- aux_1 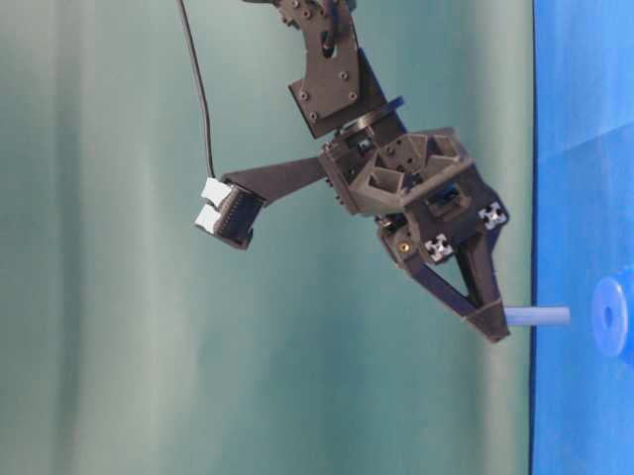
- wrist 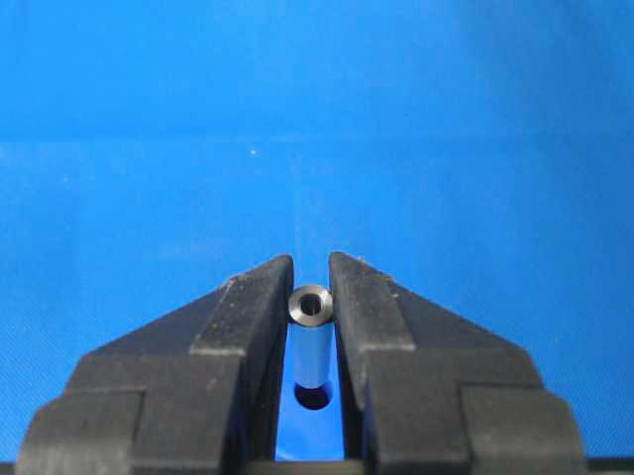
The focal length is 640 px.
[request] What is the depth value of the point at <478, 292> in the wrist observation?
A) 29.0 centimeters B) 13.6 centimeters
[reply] A) 29.0 centimeters
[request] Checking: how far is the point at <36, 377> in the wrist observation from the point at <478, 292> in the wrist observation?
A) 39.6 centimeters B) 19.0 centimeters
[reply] B) 19.0 centimeters
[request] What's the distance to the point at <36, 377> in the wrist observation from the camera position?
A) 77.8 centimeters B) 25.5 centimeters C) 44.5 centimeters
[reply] B) 25.5 centimeters
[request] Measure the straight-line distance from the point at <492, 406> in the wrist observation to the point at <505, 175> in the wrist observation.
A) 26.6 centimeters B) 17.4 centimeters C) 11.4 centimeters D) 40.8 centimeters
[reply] A) 26.6 centimeters
